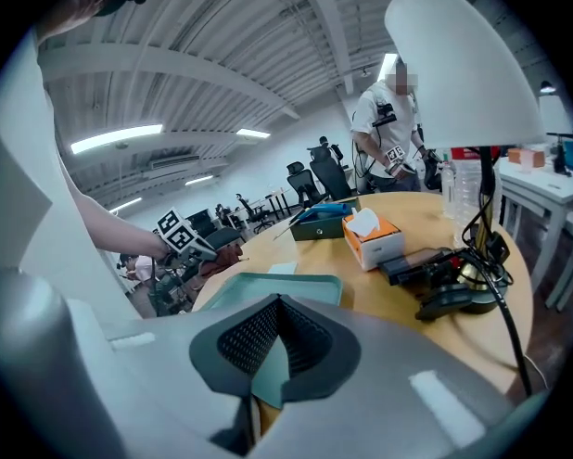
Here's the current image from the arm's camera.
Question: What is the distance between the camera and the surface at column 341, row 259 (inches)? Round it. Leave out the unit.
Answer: 13

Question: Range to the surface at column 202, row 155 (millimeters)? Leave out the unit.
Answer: 3683

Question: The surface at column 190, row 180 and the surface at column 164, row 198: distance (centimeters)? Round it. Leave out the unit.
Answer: 112

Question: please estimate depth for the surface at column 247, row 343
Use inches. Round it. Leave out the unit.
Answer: 3

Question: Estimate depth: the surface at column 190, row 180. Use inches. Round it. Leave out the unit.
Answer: 167

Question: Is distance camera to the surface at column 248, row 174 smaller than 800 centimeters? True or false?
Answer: True.

